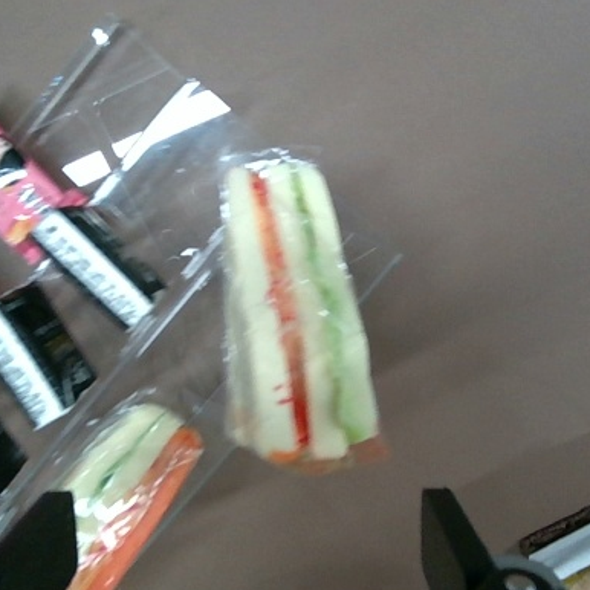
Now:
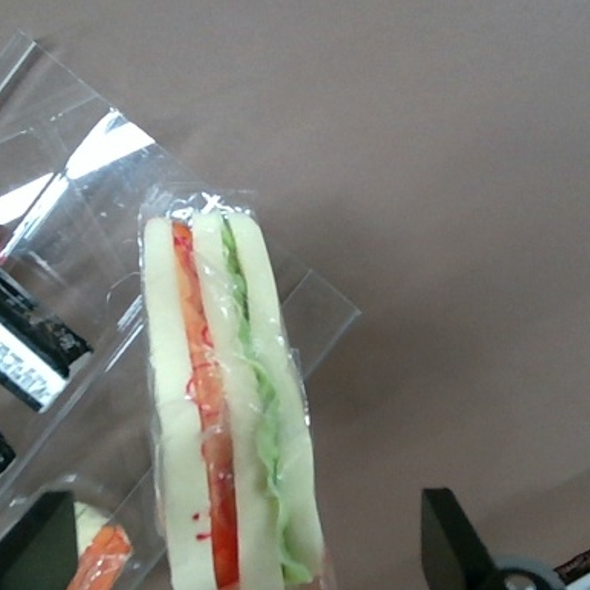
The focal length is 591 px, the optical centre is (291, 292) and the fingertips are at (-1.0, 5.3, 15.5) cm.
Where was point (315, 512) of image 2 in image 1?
[369, 393]
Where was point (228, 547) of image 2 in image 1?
[302, 412]
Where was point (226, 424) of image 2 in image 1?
[299, 324]
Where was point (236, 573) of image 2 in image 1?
[307, 431]
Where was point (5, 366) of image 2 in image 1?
[100, 291]
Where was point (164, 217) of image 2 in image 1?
[242, 167]
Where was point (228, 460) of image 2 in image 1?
[301, 351]
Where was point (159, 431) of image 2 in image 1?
[244, 331]
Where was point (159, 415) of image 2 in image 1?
[245, 316]
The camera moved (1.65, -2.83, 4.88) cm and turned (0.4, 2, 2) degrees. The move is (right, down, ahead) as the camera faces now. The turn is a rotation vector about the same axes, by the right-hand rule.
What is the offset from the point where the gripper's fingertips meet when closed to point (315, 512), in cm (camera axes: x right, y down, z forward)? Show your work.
In image 1: (369, 393)
Lens distortion: small
With the camera's turn undone = (369, 393) rotated by (-0.4, -2, -2) degrees = (352, 394)
Parallax in y = 394 - 512 = -118 px
Pixels from centre = 394 - 292 = 102 px
Depth = (focal length * move down - pixels from centre * move ahead) / parallax = (591 * (-2.83) - 102 * 4.88) / (-118) = (-1672.53 - 497.76) / (-118) = -2170.29 / (-118) = 18.4 cm
Right of the camera = (x - centre x) * depth / focal length = (315 - 291) * 18.4 / 591 = 0.7 cm
Down from the camera = (y - centre y) * depth / focal length = (512 - 292) * 18.4 / 591 = 6.8 cm
Offset = (right, down, depth) - fingertips = (0.7, 6.8, 18.4) - (-1.0, 5.3, 15.5) = (1.7, 1.5, 2.9) cm
Would closing now pinch that exact spot? no
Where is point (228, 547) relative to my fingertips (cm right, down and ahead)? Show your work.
In image 1: (302, 412)
Lens distortion: small
With the camera's turn undone = (302, 412) rotated by (-0.4, -2, -2) degrees = (286, 416)
Parallax in y = 416 - 547 = -131 px
Pixels from centre = 416 - 292 = 124 px
Depth = (focal length * move down - pixels from centre * move ahead) / parallax = (591 * (-2.83) - 124 * 4.88) / (-131) = (-1672.53 - 605.12) / (-131) = -2277.65 / (-131) = 17.4 cm
Right of the camera = (x - centre x) * depth / focal length = (228 - 291) * 17.4 / 591 = -1.9 cm
Down from the camera = (y - centre y) * depth / focal length = (547 - 292) * 17.4 / 591 = 7.5 cm
Offset = (right, down, depth) - fingertips = (-1.9, 7.5, 17.4) - (-1.0, 5.3, 15.5) = (-0.9, 2.2, 1.9) cm
Would closing now pinch that exact spot? no
